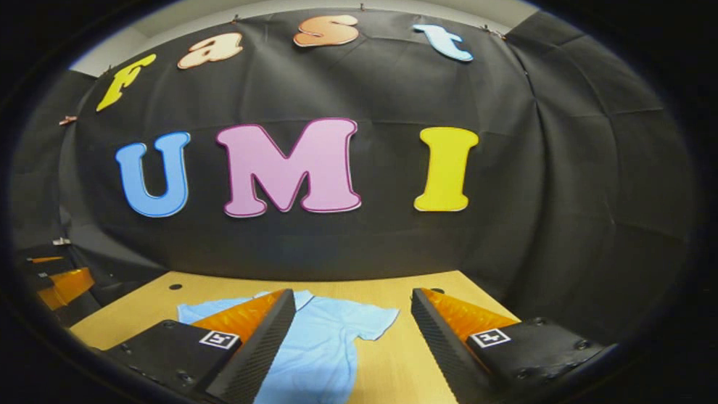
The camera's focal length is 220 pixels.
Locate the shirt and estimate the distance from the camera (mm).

<328, 347>, 338 mm

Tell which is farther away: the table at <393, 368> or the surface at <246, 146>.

the surface at <246, 146>

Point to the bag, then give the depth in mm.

The camera can't see the bag from here.

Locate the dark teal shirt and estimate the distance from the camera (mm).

I can't see the dark teal shirt here.

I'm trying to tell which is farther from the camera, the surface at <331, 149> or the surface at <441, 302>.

the surface at <331, 149>

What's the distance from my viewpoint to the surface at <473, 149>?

560 mm

